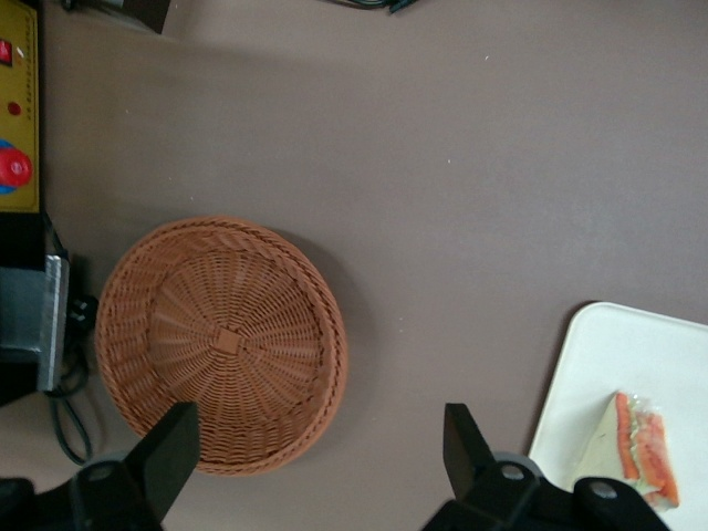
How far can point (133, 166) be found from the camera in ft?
1.683

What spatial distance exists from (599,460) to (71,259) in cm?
65.7

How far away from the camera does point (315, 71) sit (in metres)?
0.473

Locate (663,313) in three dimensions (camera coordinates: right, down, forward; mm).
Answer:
(327, 45, 455)

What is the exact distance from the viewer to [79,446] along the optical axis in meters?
0.571

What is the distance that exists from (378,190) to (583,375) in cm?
30.5

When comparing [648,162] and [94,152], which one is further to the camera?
[94,152]

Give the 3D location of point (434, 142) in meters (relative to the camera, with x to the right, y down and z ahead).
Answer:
(0.084, -0.140, 0.465)

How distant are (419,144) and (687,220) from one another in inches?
11.35

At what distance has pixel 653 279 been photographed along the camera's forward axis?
453 mm

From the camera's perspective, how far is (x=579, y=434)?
48.1cm

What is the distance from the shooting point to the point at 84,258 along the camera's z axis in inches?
21.10

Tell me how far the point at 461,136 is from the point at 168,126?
0.338 metres

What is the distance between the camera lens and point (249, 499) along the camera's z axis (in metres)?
0.548

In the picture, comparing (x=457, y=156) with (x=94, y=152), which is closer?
(x=457, y=156)

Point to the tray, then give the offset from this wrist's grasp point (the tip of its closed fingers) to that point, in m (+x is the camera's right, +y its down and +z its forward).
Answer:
[632, 366], offset (0.311, 0.051, 0.300)

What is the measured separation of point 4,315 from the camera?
48.9 cm

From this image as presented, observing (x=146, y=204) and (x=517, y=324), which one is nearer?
(x=517, y=324)
